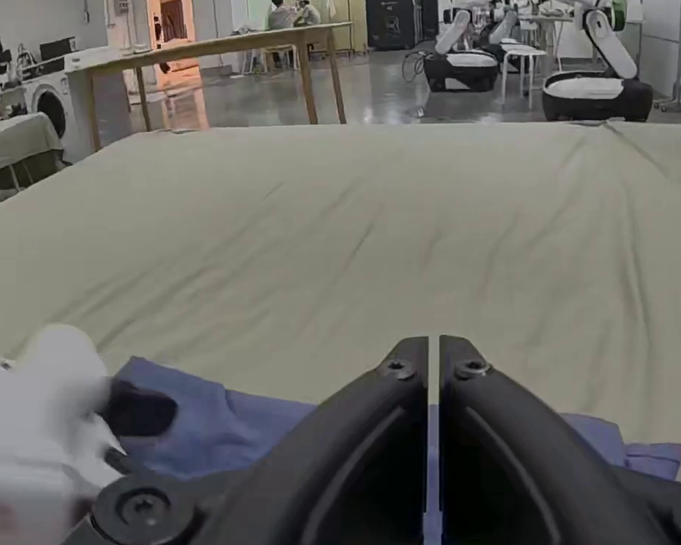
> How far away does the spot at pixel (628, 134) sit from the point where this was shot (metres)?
0.77m.
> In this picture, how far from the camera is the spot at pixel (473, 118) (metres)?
2.68m.
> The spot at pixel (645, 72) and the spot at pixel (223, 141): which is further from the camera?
The spot at pixel (645, 72).
